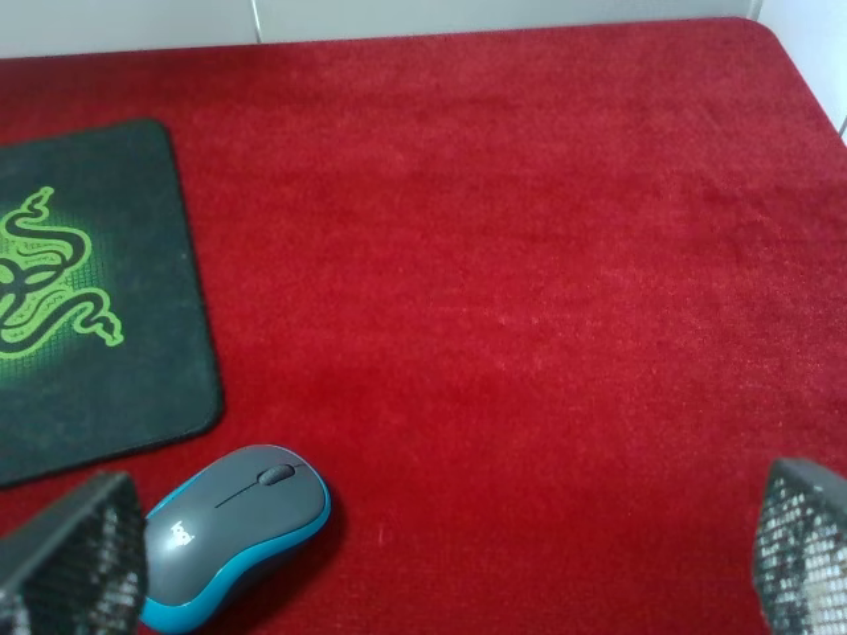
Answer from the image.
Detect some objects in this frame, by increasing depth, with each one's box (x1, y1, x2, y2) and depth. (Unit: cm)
1. gray blue computer mouse: [142, 444, 331, 634], 34.9 cm
2. black mouse pad: [0, 120, 222, 486], 44.8 cm

